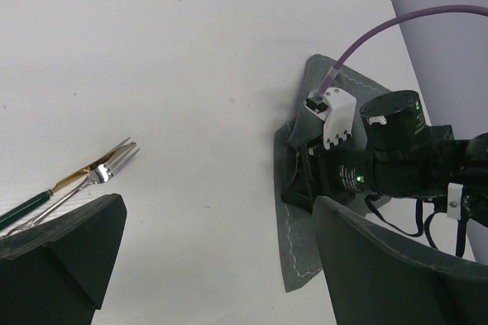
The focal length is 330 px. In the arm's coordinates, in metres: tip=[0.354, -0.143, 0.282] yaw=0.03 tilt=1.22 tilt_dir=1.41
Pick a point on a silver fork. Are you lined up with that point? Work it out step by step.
Silver fork: at (100, 175)
Where the gripper would land if it went straight down: (116, 233)
Gap right in the picture ≈ -0.025 m
Gap up in the picture ≈ 0.068 m
Picture right, in the arm's axes = (cos(yaw), sin(yaw)) = (cos(0.03), sin(0.03)) = (1.000, 0.030)
Picture up, in the arm's axes = (-sin(yaw), cos(yaw)) = (-0.030, 1.000)
Move = gap right * picture right + gap up * picture up = -0.025 * (1.000, 0.030) + 0.068 * (-0.030, 1.000) = (-0.027, 0.067) m
Goal = tip + move = (0.354, -0.143) + (-0.027, 0.067) = (0.327, -0.076) m
Distance to move = sqrt((-0.027)^2 + 0.067^2) = 0.072 m
Lined up (within 0.02 m)? 0.072 >= 0.02, so no
